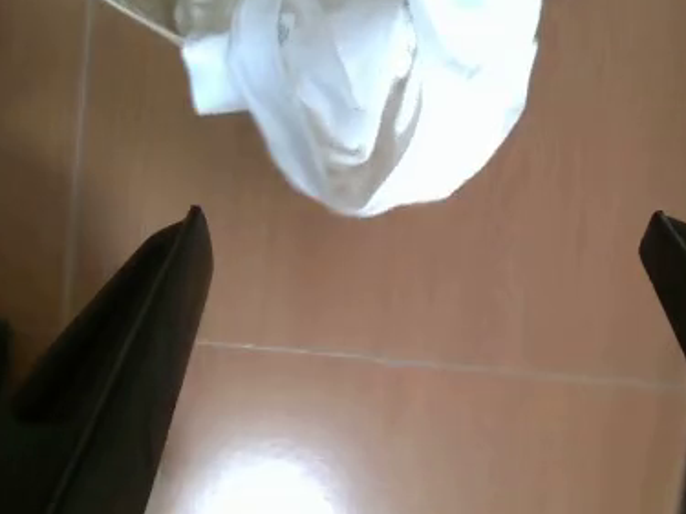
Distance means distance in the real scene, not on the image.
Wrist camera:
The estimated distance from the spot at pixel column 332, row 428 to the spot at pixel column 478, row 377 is 203 millimeters.
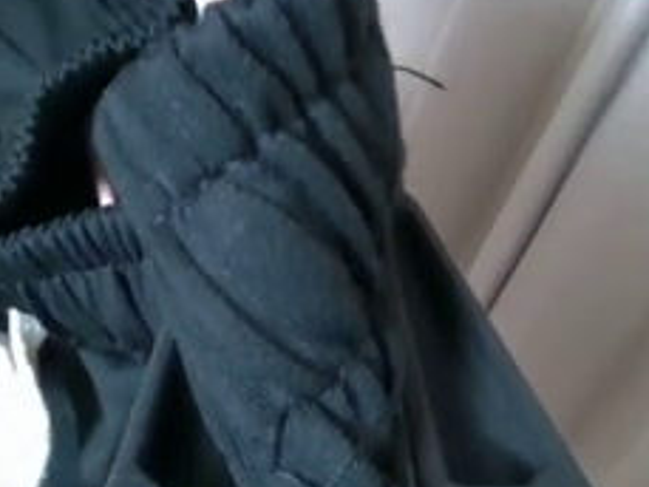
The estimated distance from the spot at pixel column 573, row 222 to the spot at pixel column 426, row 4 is 300 millimeters.
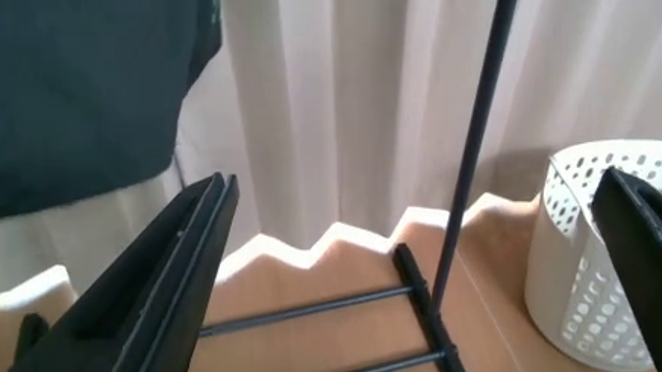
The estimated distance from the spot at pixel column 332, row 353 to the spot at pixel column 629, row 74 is 903 millimeters.
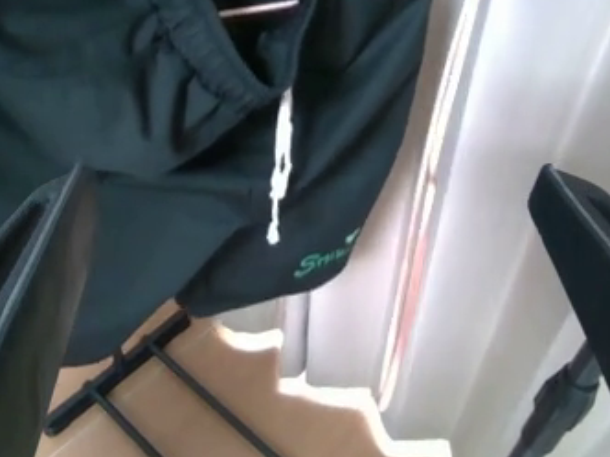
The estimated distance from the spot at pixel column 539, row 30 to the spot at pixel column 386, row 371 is 720 millimeters.
